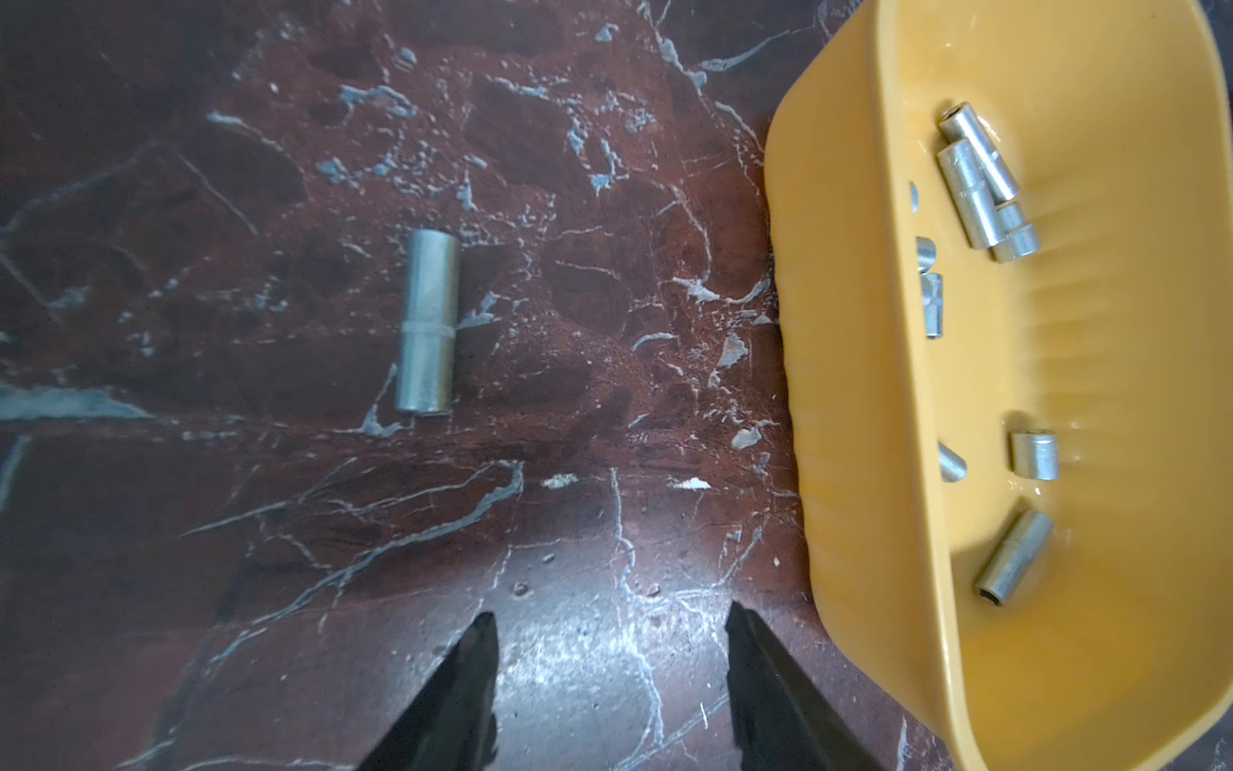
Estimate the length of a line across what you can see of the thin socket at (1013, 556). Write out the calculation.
Actual span ~ 4.9 cm
Edges: (985, 599), (1043, 513)
Span in pixels = sqrt((1043 - 985)**2 + (599 - 513)**2) = 104 px
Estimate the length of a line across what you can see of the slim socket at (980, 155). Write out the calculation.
Actual span ~ 4.8 cm
Edges: (950, 109), (1010, 200)
Span in pixels = sqrt((1010 - 950)**2 + (200 - 109)**2) = 109 px
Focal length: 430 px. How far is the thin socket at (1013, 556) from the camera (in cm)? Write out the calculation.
Depth = focal length * actual span / span in pixels = 430 * 4.9 / 104 = 20.3 cm
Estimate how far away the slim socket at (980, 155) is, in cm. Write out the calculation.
Depth = focal length * actual span / span in pixels = 430 * 4.8 / 109 = 18.9 cm
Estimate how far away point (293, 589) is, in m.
0.12
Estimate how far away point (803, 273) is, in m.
0.14
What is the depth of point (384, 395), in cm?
12.9
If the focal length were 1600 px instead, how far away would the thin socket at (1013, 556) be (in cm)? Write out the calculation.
Depth = focal length * actual span / span in pixels = 1600 * 4.9 / 104 = 75.4 cm
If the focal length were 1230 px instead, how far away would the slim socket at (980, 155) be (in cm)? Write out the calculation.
Depth = focal length * actual span / span in pixels = 1230 * 4.8 / 109 = 54.2 cm
